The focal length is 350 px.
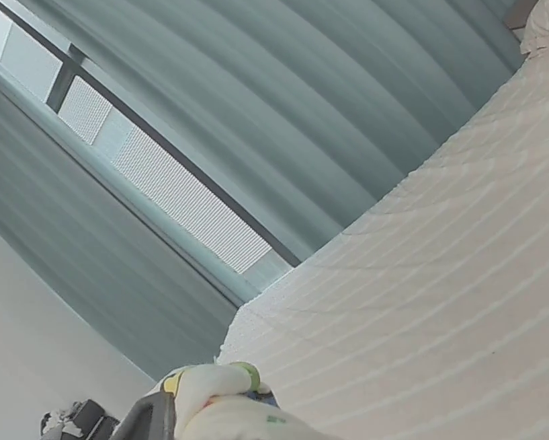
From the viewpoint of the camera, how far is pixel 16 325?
1.943m

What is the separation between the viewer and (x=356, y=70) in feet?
4.516

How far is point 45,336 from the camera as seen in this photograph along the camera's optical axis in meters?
2.060

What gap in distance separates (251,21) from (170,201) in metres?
1.032

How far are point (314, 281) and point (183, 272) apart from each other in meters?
0.994

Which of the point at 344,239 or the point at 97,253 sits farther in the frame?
the point at 97,253

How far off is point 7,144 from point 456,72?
252.6 centimetres

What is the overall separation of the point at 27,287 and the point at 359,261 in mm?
2378

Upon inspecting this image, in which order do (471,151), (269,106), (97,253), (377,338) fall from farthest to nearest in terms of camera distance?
(97,253)
(269,106)
(471,151)
(377,338)

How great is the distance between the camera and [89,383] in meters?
2.115

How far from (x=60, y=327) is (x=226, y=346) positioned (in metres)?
1.613

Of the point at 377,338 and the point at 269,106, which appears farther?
the point at 269,106

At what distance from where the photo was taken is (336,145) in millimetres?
1520

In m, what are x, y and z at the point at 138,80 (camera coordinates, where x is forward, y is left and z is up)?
(1.514, 0.632, 0.683)

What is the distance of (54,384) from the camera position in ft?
6.543

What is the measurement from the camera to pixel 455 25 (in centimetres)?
125.4

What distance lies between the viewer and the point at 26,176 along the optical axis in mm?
1881

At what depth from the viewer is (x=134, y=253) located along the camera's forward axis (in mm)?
1969

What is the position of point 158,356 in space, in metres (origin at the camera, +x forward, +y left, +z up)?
(2.347, 0.811, -1.009)

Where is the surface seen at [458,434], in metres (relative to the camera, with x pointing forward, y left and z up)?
(0.433, -0.272, -0.288)

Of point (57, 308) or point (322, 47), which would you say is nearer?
point (322, 47)

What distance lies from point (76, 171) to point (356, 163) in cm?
151.7

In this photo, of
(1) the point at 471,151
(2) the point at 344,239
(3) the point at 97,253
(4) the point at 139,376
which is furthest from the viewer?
(4) the point at 139,376
